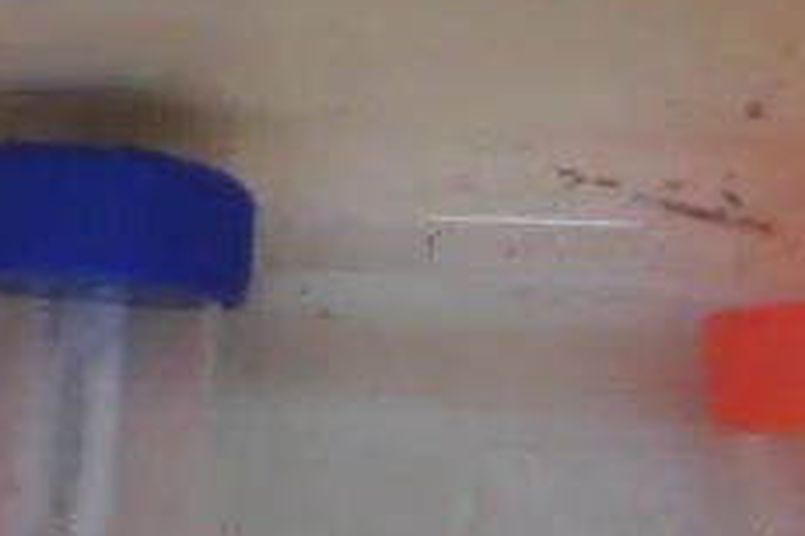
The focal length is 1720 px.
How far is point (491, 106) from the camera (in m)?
0.17
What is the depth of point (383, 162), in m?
0.18
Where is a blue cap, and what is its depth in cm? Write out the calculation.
Pixel: (141, 225)
Endpoints: (83, 291), (93, 147)
Span in pixels = √((93 − 83)² + (291 − 147)²) = 144 px
Actual span ≈ 1.4 cm
Depth = focal length × actual span ÷ span in pixels = 1720 × 1.4 ÷ 144 = 16.7 cm
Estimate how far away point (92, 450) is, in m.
0.19
